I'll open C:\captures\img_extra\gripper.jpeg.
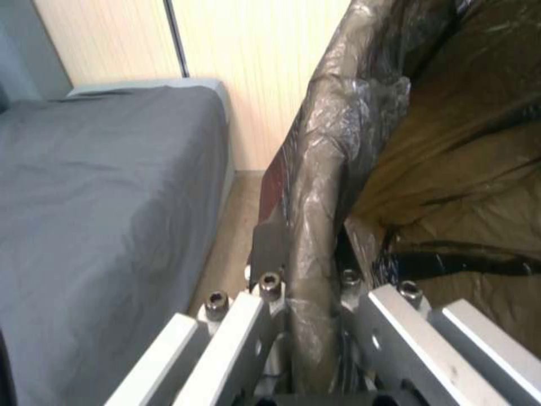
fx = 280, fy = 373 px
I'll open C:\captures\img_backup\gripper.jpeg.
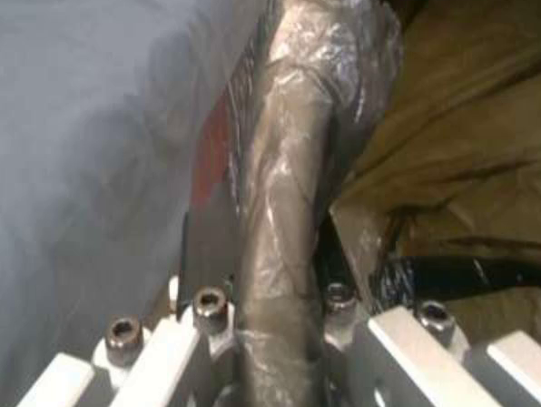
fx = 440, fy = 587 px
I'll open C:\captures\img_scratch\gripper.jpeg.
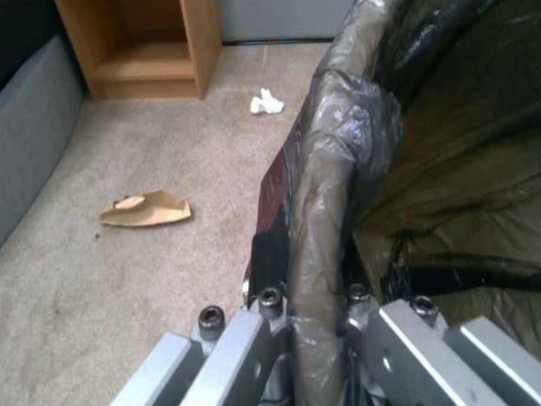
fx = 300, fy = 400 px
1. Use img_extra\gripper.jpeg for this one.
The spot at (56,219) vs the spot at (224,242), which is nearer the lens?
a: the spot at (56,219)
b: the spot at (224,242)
a
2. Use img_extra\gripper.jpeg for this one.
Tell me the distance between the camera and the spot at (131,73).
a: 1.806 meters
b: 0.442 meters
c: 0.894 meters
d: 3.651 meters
c
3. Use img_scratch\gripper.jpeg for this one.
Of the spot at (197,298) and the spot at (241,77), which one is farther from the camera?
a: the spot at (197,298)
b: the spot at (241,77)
b
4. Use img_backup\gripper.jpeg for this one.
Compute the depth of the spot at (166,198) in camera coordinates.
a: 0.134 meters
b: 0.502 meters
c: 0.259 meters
b
